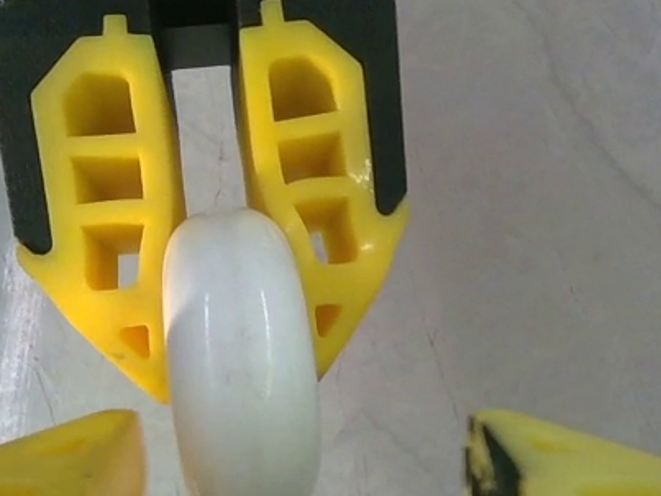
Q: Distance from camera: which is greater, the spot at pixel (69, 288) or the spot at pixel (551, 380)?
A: spot at pixel (551, 380)
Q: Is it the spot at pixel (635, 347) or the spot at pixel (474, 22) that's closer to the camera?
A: spot at pixel (635, 347)
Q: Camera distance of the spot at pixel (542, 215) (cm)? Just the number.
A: 35.7
